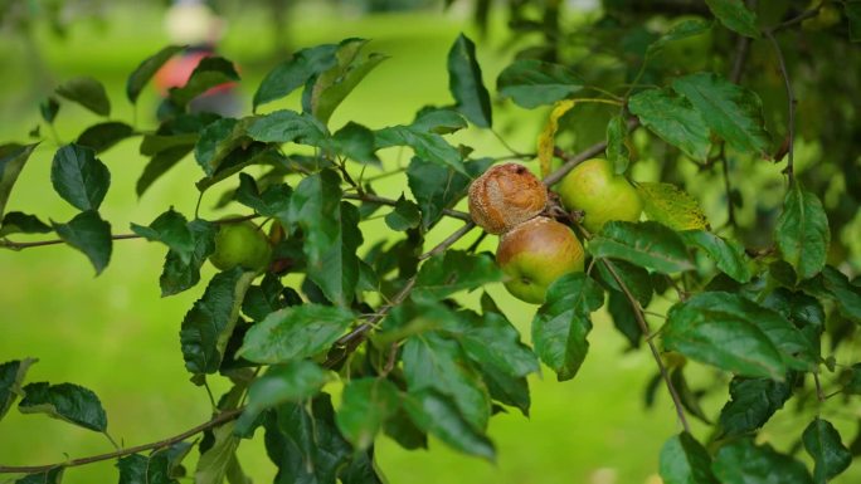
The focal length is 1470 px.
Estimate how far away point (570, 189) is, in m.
1.145
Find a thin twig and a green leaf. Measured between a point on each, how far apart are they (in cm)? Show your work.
Thin twig: at (650, 343), depth ≈ 98.5 cm
Green leaf: at (737, 336), depth ≈ 93.0 cm
Gap in the image plane ≈ 4.7 cm
Depth gap = 98.5 − 93.0 = 5.5 cm
Distance = √(gap in the image plane² + depth gap²) = √(4.7² + 5.5²) = 7.2 cm
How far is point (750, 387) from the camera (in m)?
1.068
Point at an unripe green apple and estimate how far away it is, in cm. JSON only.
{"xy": [538, 257], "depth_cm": 106.1}
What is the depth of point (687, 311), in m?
0.961
